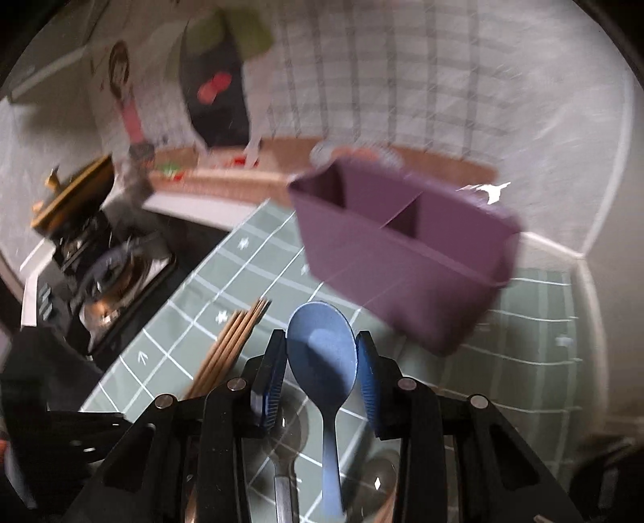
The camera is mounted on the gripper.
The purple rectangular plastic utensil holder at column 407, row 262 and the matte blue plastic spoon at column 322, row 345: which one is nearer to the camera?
the matte blue plastic spoon
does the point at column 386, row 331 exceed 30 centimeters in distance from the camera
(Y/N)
N
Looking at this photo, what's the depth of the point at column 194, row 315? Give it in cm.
24.5 centimeters
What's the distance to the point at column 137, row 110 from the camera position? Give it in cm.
37.9 centimeters
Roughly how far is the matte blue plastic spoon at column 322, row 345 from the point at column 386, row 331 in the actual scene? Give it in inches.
4.7 inches
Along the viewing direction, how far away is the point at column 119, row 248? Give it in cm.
31.0 centimeters
